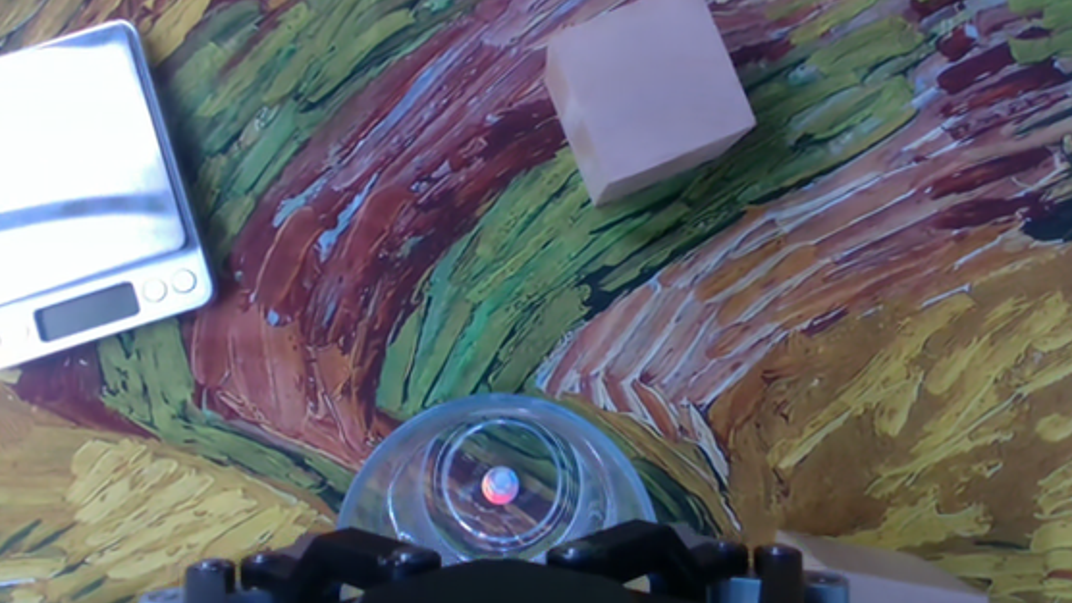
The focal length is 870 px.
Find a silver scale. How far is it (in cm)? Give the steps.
Position in the image: (37, 141)
Edges: (10, 55), (96, 337)
Apparent size = sqrt((96 - 10)^2 + (337 - 55)^2) = 295 px
Real size: about 12.4 cm
Distance = focal length * real size / apparent size = 870 * 12.4 / 295 = 36.6 cm
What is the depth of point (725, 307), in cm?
36.8
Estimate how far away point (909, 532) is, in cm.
36.3
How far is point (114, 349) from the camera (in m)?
0.37
